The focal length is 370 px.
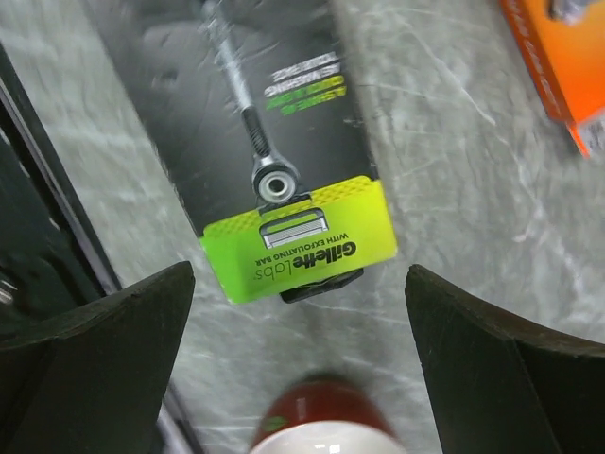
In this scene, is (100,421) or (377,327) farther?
(377,327)

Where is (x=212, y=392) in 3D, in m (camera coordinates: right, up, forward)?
(-0.080, -0.137, 0.303)

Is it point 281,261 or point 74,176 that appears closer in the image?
point 281,261

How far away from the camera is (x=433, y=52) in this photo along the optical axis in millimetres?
210

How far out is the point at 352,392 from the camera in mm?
282

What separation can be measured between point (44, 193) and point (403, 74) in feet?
0.768

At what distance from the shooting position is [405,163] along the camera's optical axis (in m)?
0.234

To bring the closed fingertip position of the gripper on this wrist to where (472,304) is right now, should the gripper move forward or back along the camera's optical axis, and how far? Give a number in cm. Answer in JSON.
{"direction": "back", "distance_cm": 5.0}

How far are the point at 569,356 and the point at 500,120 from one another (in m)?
0.204

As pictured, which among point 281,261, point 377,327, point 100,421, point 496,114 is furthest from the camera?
point 377,327

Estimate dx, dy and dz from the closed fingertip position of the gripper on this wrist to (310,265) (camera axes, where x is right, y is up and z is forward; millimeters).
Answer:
(6, -3, 50)

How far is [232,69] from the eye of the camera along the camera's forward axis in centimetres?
16.2

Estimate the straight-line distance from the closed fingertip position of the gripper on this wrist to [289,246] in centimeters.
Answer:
4.7

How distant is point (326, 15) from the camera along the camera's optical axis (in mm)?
155

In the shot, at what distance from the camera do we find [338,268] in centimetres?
20.0

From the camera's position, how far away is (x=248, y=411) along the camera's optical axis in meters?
0.312

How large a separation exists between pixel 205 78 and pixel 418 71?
12.2 centimetres

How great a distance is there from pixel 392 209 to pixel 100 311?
0.620ft

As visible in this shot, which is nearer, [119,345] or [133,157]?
[119,345]

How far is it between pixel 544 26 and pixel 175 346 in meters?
0.226

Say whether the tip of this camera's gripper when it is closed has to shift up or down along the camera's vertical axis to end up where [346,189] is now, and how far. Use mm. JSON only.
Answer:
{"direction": "up", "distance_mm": 36}

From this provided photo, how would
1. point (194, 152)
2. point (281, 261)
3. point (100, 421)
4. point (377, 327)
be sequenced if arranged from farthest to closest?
point (377, 327), point (281, 261), point (194, 152), point (100, 421)

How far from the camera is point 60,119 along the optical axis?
218mm

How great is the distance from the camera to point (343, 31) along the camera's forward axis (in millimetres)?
205

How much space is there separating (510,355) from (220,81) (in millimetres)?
150

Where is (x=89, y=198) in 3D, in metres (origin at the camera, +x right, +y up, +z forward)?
(-0.142, 0.017, 0.237)

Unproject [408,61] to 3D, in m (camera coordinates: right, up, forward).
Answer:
(0.057, 0.094, 0.211)
